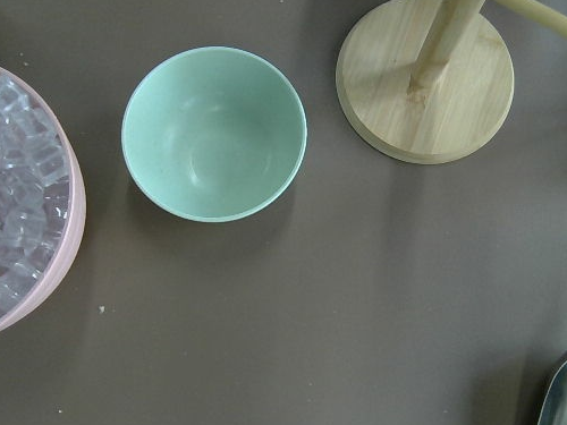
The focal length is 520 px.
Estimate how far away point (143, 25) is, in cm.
45.9
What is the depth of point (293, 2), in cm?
46.4
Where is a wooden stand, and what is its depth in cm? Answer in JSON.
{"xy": [423, 76], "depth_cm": 42.2}
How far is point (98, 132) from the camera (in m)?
0.44
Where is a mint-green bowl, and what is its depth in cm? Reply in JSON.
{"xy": [214, 132], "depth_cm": 42.8}
